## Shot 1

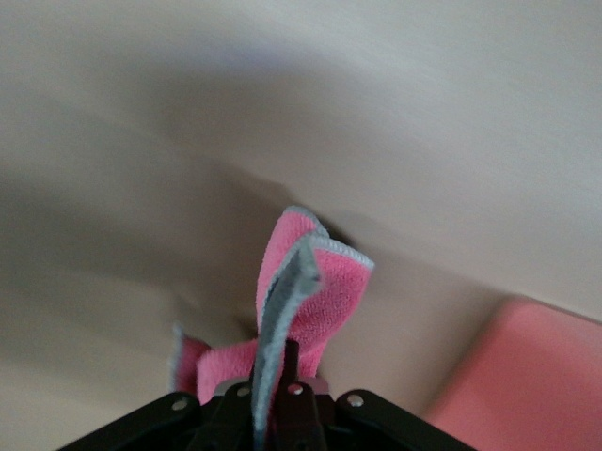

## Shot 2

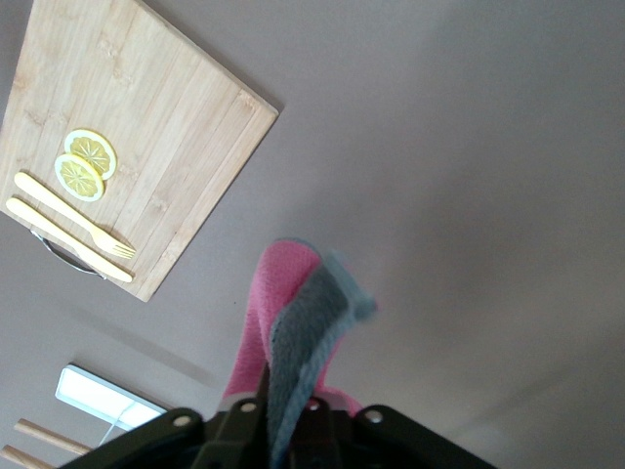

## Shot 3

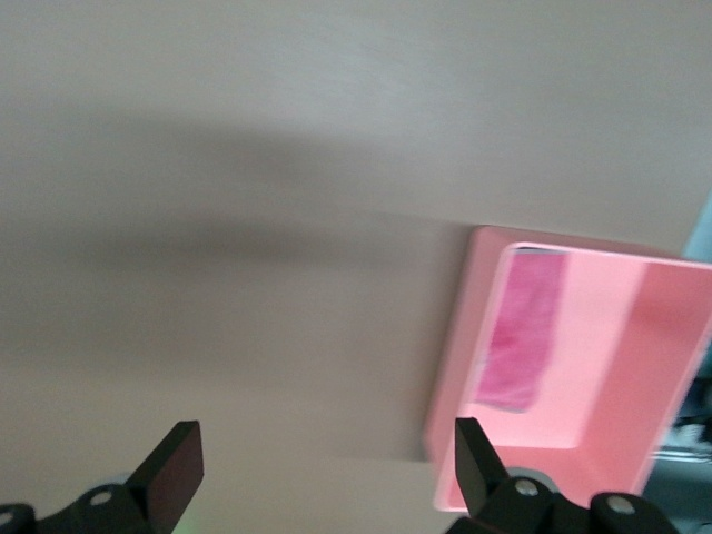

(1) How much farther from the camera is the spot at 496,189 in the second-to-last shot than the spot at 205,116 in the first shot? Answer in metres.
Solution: 0.201
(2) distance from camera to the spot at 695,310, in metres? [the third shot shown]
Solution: 0.466
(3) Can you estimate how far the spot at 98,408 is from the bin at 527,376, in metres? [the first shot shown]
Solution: 0.271
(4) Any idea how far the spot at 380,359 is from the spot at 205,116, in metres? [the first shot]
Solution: 0.185
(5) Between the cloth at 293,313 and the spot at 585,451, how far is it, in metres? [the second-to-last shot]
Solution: 0.651
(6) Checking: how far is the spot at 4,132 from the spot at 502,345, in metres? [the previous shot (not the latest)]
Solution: 0.642
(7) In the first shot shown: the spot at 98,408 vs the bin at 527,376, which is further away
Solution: spot at 98,408
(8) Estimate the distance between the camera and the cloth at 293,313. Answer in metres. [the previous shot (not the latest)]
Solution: 0.128
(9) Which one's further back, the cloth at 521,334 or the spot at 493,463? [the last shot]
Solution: cloth at 521,334
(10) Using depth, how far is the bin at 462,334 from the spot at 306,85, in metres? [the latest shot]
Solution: 0.310
